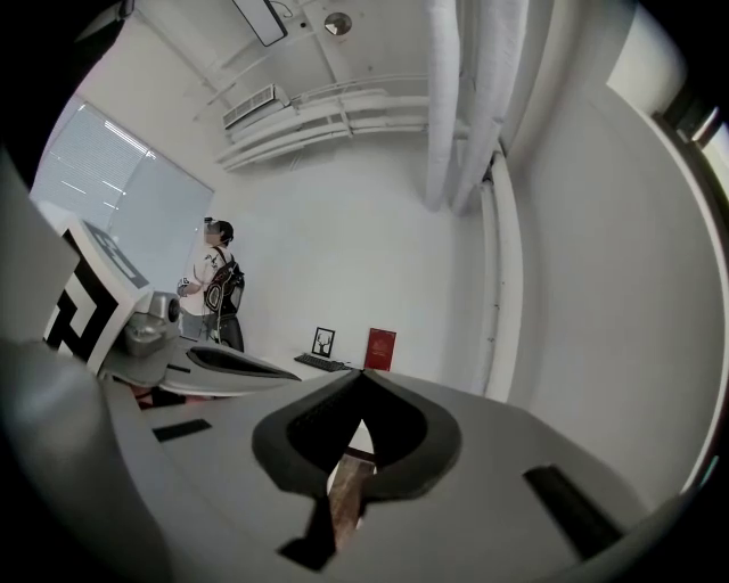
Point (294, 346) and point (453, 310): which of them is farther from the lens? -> point (294, 346)
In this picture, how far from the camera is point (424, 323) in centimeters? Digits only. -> 108.1
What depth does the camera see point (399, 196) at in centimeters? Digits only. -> 130.8
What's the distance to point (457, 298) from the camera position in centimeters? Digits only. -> 105.8
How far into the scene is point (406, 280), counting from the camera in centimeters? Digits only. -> 116.7
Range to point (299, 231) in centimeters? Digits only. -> 149.7
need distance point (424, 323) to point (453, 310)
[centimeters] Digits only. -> 21.6
